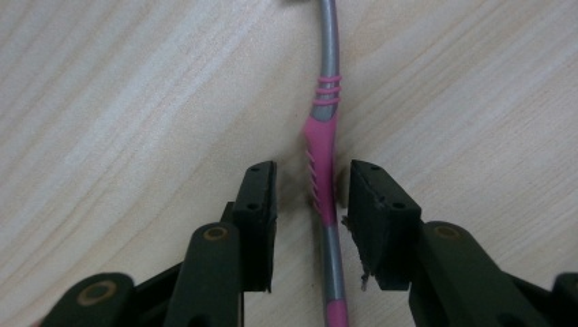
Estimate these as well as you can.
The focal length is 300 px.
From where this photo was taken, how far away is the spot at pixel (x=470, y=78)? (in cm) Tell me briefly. The range from the camera to the spot at pixel (x=470, y=78) is 10 centimeters.
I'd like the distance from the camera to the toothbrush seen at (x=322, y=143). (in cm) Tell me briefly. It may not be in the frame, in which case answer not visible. The distance between the lens and the toothbrush seen at (x=322, y=143) is 10 centimeters.
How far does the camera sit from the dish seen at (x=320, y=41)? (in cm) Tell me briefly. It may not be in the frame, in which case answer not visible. not visible
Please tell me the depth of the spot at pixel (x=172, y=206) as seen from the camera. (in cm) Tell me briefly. Along the camera's viewing axis, the spot at pixel (x=172, y=206) is 11 centimeters out.
